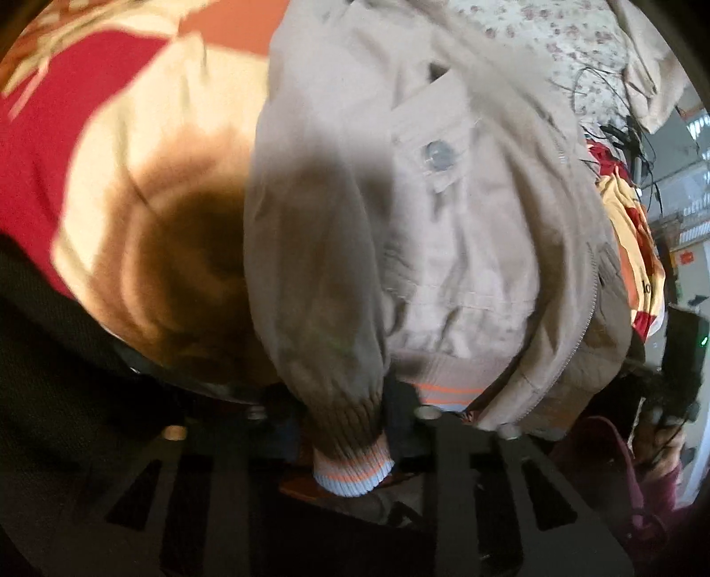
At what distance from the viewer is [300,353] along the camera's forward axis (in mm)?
81

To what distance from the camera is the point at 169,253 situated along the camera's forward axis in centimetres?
8.2

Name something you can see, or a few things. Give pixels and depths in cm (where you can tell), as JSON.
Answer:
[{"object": "striped cuff", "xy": [353, 473], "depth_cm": 8.7}, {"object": "jacket", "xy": [444, 213]}]

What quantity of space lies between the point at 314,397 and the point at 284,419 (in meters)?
0.012

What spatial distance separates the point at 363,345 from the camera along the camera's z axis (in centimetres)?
8.0

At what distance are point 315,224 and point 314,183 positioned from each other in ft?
0.044

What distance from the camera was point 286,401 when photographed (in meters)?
0.083

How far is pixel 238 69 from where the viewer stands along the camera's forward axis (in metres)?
0.086

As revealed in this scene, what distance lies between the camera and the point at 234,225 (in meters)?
0.088

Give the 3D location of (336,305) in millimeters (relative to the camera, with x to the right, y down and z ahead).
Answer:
(-2, 4, 79)

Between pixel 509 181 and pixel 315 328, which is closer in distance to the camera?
pixel 315 328

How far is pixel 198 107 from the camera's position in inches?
3.16

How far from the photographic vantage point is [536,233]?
0.412ft

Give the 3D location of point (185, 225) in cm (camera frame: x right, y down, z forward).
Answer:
(-5.6, -2.3, 8.4)

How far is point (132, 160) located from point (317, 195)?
0.243 ft
